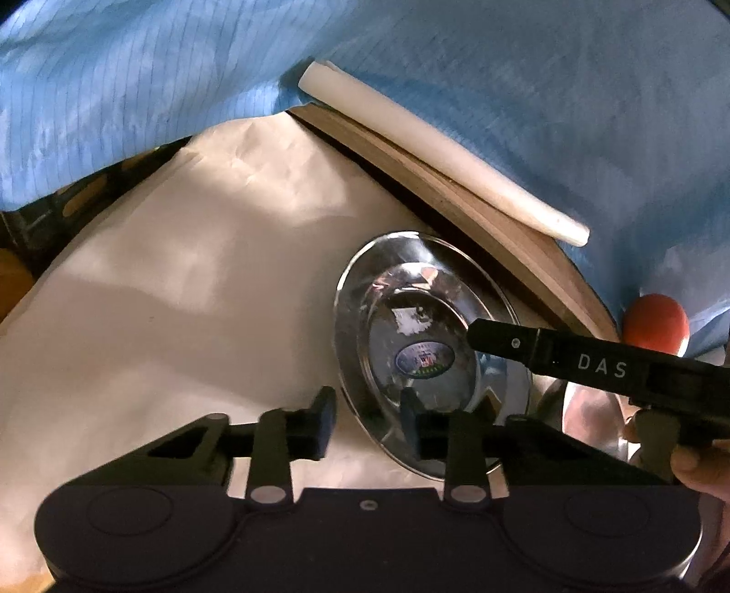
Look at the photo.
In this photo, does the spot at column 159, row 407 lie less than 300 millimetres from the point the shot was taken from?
Yes.
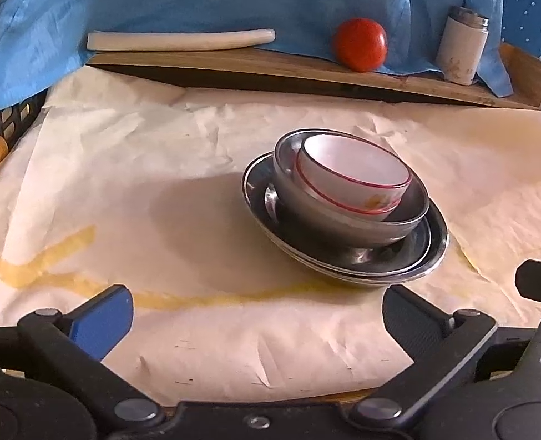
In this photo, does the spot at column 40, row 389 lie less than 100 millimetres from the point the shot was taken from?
Yes.
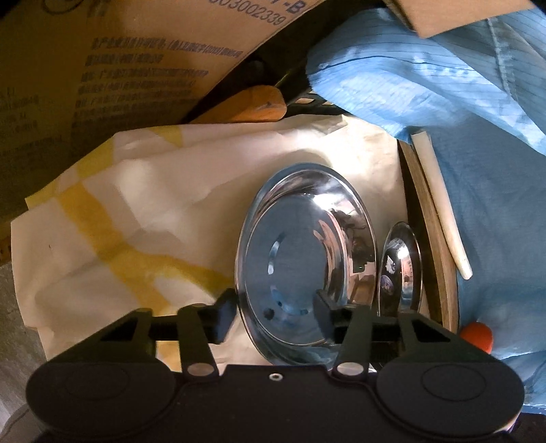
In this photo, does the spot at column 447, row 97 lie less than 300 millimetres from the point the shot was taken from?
Yes.
